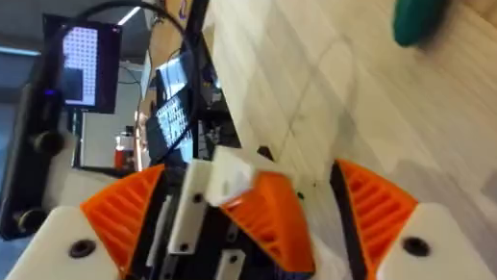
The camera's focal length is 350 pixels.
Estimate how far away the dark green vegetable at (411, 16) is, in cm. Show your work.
True size ≈ 4.0 cm
Endpoints: (393, 16), (443, 16)
Size in pixels = 443 - 393 = 50 px
Distance = focal length * true size / size in pixels = 350 * 4.0 / 50 = 28.0 cm
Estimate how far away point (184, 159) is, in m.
0.93
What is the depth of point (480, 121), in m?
0.25
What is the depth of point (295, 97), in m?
0.47
